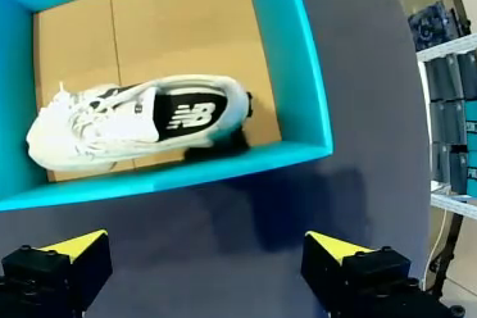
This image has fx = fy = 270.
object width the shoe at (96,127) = 2.8 in.
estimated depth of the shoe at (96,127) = 10.7 in.
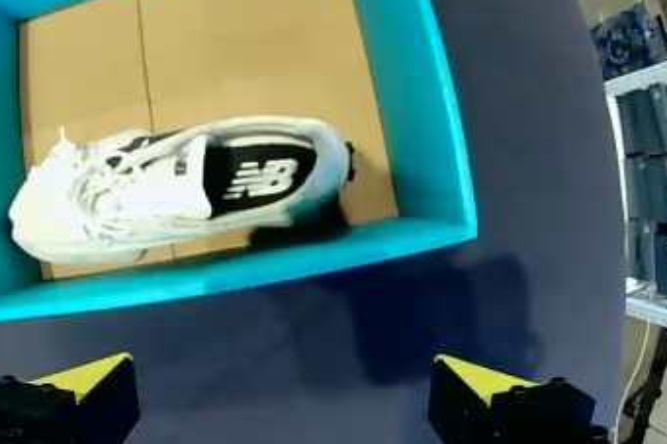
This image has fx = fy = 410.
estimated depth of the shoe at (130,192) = 10.5 in.
